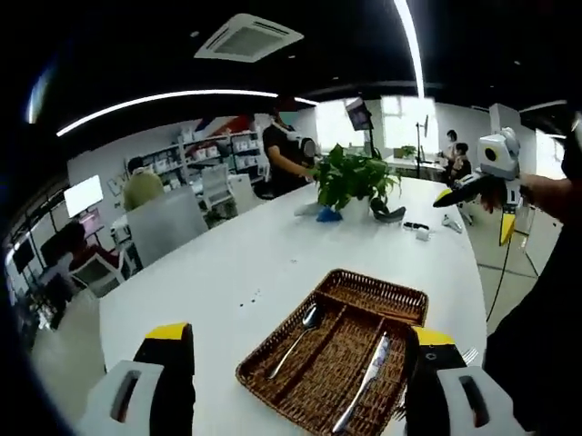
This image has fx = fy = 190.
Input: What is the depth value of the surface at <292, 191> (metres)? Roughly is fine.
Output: 1.5 meters
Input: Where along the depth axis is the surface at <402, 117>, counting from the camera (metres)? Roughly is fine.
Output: 4.0 meters
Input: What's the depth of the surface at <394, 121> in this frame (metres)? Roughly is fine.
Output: 4.2 meters
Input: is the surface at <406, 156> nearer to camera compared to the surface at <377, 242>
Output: no
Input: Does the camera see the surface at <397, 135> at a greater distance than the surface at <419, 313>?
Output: yes
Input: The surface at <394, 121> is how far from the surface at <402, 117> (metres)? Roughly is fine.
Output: 0.3 meters
